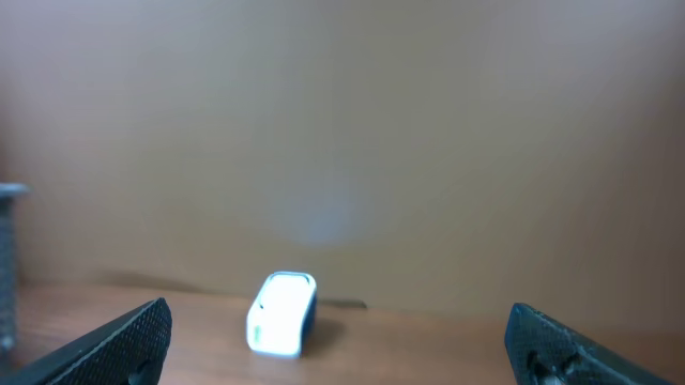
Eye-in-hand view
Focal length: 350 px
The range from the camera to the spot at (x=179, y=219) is 75cm.
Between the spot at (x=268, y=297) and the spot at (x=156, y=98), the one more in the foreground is the spot at (x=268, y=297).
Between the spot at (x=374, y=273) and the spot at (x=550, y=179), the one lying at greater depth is the spot at (x=374, y=273).
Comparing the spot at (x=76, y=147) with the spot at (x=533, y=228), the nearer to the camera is the spot at (x=533, y=228).
